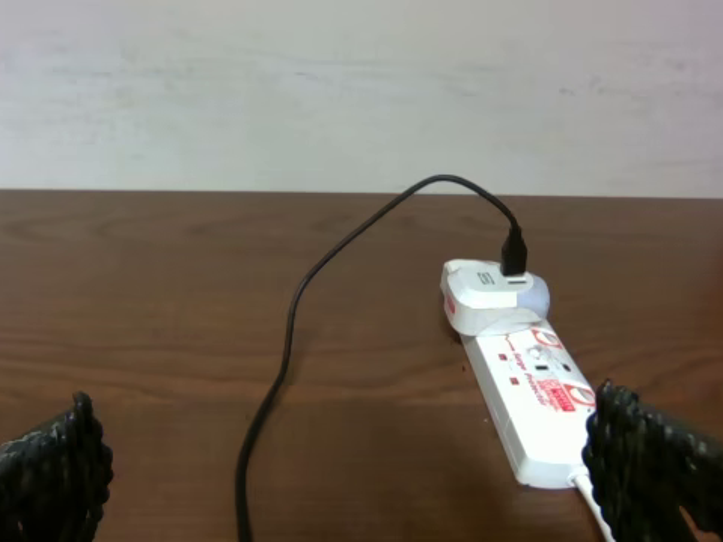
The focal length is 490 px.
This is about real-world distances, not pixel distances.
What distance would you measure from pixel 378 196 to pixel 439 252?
149 mm

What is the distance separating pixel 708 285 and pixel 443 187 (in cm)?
29.8

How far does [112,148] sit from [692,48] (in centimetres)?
67.6

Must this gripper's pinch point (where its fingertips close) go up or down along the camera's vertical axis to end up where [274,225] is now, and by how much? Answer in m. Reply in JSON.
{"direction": "up", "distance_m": 0.086}

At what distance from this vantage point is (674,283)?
47.2 cm

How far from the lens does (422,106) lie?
57.2 cm

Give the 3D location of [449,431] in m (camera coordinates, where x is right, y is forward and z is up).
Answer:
(0.055, 0.309, -0.100)

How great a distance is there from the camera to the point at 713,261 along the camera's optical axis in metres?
0.51

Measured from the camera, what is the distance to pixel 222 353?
14.14 inches

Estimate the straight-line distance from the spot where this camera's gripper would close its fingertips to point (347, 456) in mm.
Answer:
209

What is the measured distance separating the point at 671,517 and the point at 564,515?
224mm

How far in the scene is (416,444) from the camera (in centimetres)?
30.0

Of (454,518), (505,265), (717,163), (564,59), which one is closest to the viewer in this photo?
(454,518)

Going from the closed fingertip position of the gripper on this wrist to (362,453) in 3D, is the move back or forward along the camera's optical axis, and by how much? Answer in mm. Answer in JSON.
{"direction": "forward", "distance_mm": 196}

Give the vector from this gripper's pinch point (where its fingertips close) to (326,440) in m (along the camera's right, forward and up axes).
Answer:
(-0.017, 0.203, -0.069)

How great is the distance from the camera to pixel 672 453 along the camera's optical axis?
0.07 m

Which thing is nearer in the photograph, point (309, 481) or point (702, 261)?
point (309, 481)

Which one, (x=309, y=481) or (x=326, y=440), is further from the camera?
(x=326, y=440)

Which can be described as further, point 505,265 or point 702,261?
point 702,261

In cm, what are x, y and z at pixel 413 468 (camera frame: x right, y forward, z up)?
(3.0, 28.5, -11.5)

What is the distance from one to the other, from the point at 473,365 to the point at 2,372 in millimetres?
335

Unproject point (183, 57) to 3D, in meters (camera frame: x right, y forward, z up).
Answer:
(-0.197, 0.525, 0.235)

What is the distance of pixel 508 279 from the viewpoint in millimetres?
354

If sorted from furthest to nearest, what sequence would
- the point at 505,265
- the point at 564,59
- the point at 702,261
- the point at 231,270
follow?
the point at 564,59 > the point at 702,261 > the point at 231,270 > the point at 505,265

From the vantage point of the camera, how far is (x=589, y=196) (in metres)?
0.65

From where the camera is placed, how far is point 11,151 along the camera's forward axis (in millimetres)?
563

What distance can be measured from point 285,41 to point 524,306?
1.255 ft
